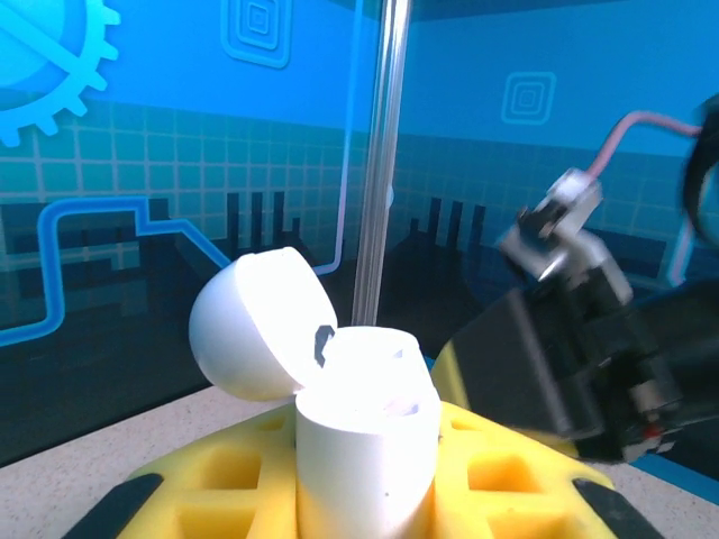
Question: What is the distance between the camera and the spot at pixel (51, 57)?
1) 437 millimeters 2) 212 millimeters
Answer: 1)

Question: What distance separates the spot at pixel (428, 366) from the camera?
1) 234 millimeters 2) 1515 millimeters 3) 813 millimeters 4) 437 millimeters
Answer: 3)

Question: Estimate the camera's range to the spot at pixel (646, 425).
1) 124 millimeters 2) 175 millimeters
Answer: 2)

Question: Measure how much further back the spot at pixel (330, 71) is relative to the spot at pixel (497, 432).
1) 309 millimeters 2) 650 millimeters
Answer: 2)

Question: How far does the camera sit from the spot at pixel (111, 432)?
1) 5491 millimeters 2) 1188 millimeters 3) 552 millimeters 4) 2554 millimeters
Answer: 3)

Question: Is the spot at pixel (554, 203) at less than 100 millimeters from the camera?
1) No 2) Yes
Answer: 1)

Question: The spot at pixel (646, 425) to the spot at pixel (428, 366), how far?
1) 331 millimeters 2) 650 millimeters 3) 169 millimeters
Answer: 2)

